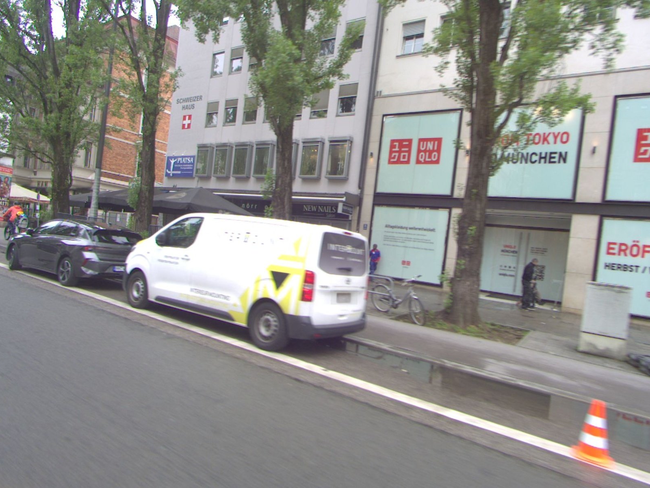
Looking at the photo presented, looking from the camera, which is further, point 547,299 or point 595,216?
point 547,299

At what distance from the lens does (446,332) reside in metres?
8.39

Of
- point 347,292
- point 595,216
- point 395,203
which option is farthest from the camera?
point 395,203

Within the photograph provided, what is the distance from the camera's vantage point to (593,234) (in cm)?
1372

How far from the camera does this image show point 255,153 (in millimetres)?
23635

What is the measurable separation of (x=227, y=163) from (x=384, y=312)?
17413mm

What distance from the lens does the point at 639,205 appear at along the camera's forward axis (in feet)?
42.7

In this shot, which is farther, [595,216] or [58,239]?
[595,216]

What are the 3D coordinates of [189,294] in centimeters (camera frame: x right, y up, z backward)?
(-222, -80, -673)

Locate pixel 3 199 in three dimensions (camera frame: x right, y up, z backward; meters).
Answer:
(-21.05, 2.79, -27.81)

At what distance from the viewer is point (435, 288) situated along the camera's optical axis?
16.9 m

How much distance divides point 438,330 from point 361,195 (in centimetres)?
1153

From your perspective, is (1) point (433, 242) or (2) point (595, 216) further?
(1) point (433, 242)

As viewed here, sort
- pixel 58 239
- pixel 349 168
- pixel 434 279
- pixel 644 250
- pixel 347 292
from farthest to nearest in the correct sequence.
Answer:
1. pixel 349 168
2. pixel 434 279
3. pixel 644 250
4. pixel 58 239
5. pixel 347 292

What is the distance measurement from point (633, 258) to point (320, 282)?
1286 centimetres

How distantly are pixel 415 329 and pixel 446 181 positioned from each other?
1015cm

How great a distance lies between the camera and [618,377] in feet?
20.5

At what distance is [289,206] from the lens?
1279cm

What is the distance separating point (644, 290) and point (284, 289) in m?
13.4

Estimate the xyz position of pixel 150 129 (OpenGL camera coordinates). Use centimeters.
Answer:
(-705, 446, -1693)

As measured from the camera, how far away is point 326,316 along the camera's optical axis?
18.8 ft

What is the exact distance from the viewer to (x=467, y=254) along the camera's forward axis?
30.7ft

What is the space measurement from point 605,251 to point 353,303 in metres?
11.8
